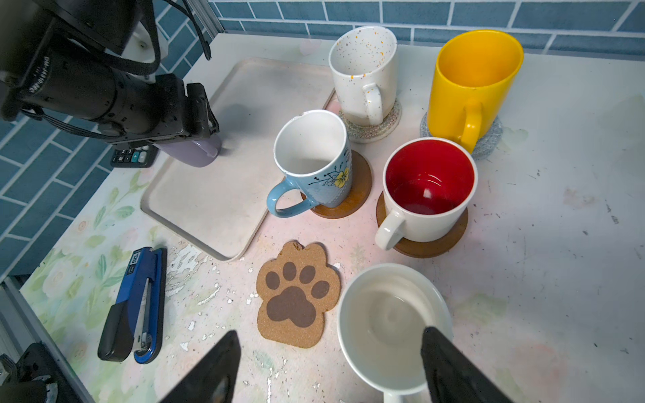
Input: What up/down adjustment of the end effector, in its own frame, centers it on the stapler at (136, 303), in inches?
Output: Down: 6.5 in.
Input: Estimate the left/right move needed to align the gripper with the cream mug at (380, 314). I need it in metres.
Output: Right: 0.063 m.
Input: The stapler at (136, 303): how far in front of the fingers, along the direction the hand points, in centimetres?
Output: About 17.1 cm.
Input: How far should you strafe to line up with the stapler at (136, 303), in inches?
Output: Left: 10.5 in.
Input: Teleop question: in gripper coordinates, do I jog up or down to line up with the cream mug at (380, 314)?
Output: Down.
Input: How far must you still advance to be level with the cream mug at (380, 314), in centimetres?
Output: About 12.1 cm.
